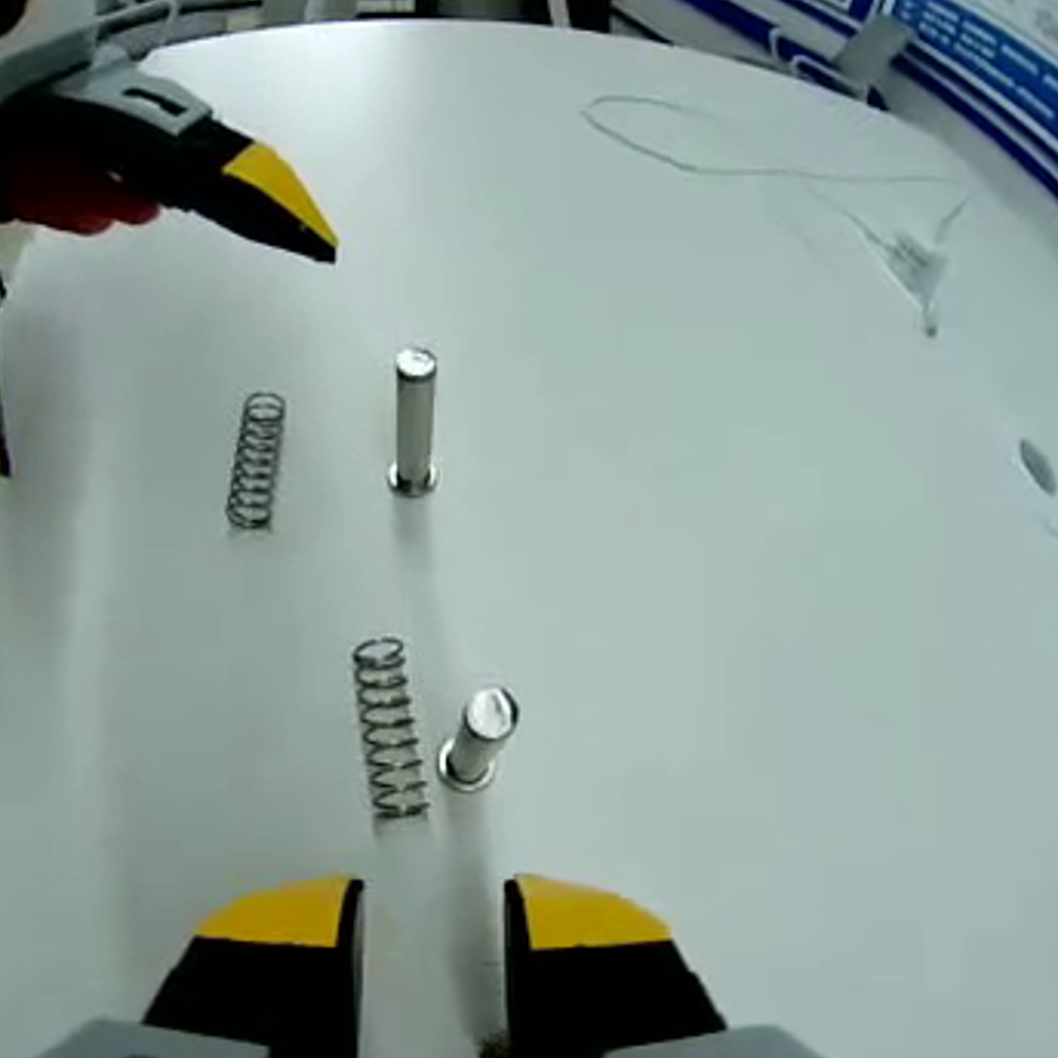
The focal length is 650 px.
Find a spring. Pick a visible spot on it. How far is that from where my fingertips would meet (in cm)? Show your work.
Where the fingertips would meet: at (455, 872), depth ≈ 12.5 cm
Spring: at (395, 761), depth ≈ 18.4 cm
Ahead = object depth − fingertip depth = 18.4 − 12.5 = 5.9 cm
Right of the fingertips ≈ -1.6 cm
Down from the fingertips ≈ -0.8 cm
Straight-line distance = √(ahead² + right² + down²) = √(5.9² + (-1.6)² + (-0.8)²) = 6.2 cm
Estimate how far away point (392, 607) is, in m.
0.21
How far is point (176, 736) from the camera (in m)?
0.18
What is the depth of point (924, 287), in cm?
32.3
